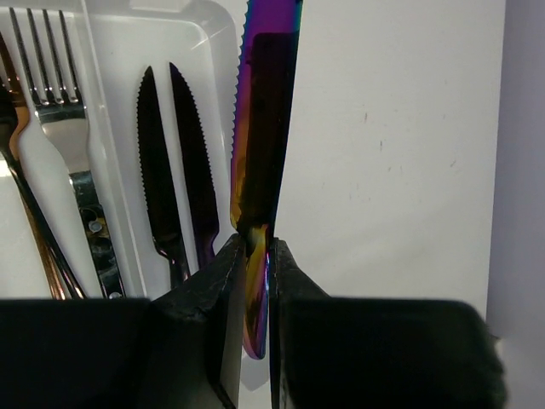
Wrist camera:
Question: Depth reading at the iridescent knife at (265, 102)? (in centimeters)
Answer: 10.9 cm.

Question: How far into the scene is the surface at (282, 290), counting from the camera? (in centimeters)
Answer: 8.6 cm.

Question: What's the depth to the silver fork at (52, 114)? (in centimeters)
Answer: 17.7 cm.

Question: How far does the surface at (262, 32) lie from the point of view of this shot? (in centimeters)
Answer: 9.9 cm.

